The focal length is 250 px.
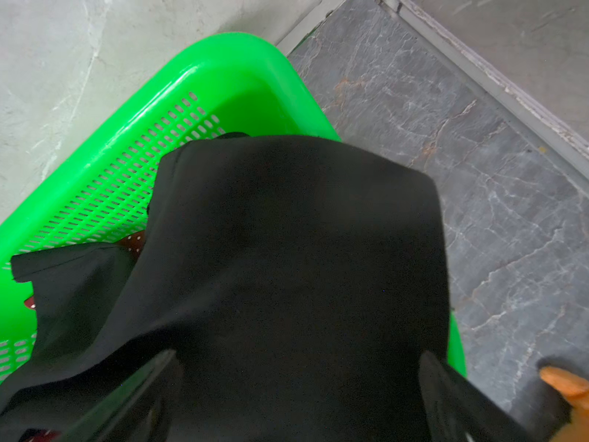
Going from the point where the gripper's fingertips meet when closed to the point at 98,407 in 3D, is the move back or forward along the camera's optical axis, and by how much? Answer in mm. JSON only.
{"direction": "back", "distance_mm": 26}

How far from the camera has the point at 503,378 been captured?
16.5 cm

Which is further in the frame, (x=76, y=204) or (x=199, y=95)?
(x=76, y=204)

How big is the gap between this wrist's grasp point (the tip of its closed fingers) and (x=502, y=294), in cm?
16.4

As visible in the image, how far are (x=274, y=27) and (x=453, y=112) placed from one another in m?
0.199

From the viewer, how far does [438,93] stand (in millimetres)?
208

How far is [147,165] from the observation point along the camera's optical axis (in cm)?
22.0

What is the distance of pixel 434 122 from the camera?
0.674ft

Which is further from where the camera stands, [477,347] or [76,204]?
[76,204]

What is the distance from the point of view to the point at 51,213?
21.5 centimetres

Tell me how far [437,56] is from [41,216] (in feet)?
1.190

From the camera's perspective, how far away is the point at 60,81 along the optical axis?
8.14 inches

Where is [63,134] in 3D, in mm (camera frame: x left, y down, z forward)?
(215, -75, 237)

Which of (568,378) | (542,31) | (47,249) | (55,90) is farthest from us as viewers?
(47,249)

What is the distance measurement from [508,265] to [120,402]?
0.749 feet

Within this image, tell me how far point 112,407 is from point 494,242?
8.98 inches

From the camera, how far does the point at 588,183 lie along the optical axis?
0.165m

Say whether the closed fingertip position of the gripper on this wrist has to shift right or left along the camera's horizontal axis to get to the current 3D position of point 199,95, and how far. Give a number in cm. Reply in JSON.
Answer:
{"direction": "left", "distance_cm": 7.5}

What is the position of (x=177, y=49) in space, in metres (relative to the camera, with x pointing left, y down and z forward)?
(0.108, -0.148, 0.234)

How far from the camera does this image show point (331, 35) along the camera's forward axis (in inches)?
9.85

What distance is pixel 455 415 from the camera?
2.85 inches

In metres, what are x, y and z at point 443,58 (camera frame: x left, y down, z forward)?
(-0.131, -0.134, 0.214)

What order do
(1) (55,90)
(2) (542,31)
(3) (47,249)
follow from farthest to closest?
(3) (47,249), (1) (55,90), (2) (542,31)

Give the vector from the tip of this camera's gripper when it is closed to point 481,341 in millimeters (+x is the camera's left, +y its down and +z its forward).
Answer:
(-130, 30, 77)

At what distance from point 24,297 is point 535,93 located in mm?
521

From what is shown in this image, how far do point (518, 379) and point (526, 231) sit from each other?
0.095 m
